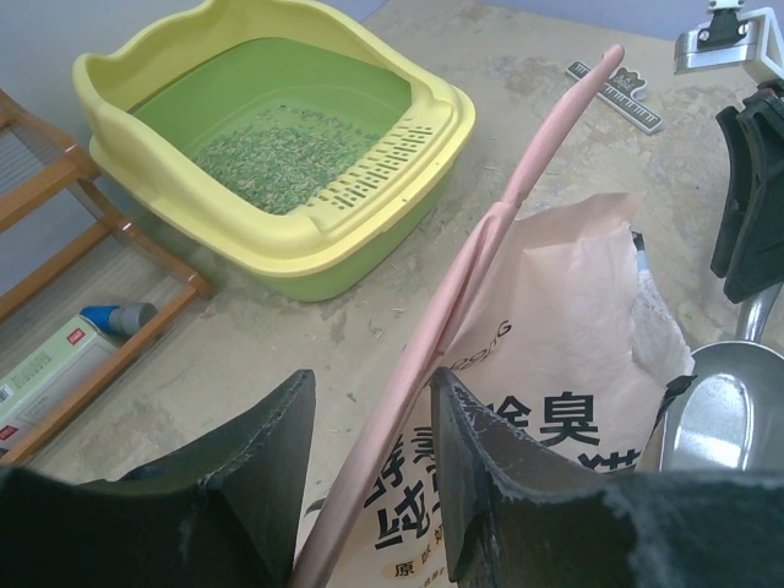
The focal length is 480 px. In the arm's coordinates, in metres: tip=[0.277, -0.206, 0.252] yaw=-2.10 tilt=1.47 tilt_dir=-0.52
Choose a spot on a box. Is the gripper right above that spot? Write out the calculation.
Box: pixel (282, 239)
Spot straight below the gripper: (433, 528)
Offset right in the image ~ -0.095 m
Offset up in the image ~ 0.183 m
Image right, in the arm's axes = (cos(yaw), sin(yaw)) = (cos(-2.10), sin(-2.10)) = (-0.505, -0.863)
Image up, in the arm's axes = (-sin(yaw), cos(yaw)) = (0.863, -0.505)
Move = offset right * image right + offset up * image up = -0.095 * (-0.505, -0.863) + 0.183 * (0.863, -0.505) = (0.206, -0.010) m
Goal = tip + move = (0.277, -0.206) + (0.206, -0.010) = (0.483, -0.216) m
Distance to move = sqrt(0.206**2 + (-0.010)**2) = 0.206 m
Lined up (within 0.02 m)? 0.206 >= 0.02, so no
